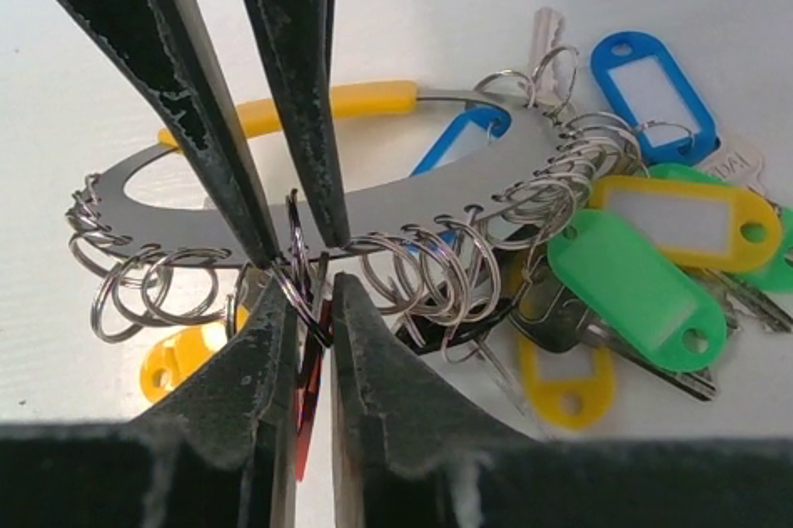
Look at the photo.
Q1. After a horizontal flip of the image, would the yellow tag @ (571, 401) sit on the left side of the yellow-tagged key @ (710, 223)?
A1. no

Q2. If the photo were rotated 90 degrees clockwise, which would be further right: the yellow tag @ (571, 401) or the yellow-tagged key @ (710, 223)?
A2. the yellow-tagged key

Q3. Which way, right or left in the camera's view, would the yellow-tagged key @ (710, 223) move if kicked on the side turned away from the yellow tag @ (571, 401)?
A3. left

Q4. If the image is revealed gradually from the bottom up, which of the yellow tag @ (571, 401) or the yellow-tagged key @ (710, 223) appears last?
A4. the yellow-tagged key

